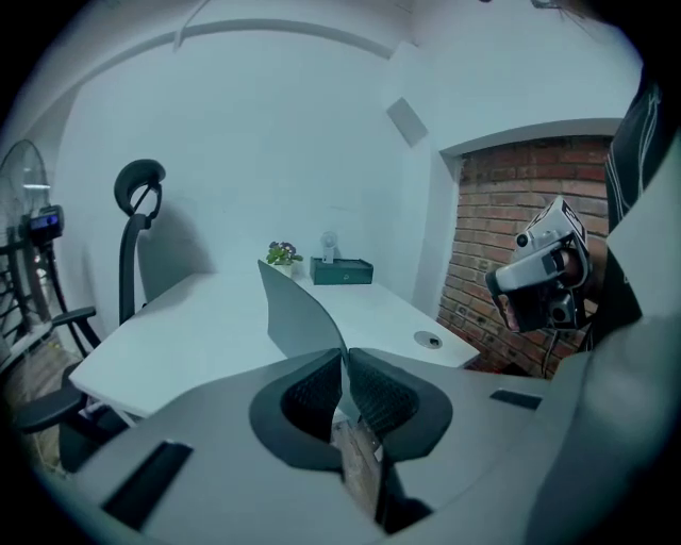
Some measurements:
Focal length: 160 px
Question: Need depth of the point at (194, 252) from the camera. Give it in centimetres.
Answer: Approximately 52.2 cm.

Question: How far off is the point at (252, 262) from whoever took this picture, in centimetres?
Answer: That's 61.1 cm.

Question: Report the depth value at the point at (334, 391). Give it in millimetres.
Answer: The depth is 90 mm.

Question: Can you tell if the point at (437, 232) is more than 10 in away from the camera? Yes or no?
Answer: Yes.

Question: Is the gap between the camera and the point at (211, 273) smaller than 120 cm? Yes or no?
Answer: Yes.

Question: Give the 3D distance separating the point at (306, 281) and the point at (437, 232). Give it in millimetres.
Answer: Best guess: 636 mm.

